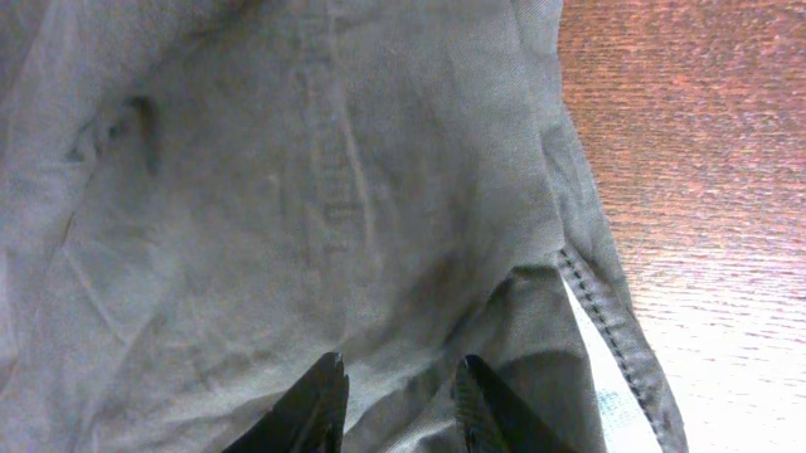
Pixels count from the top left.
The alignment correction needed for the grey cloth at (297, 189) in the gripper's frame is 3.4 centimeters left and 2.5 centimeters up.
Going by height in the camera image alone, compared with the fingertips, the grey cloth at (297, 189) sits higher.
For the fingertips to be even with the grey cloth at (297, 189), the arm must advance 5.8 centimeters.
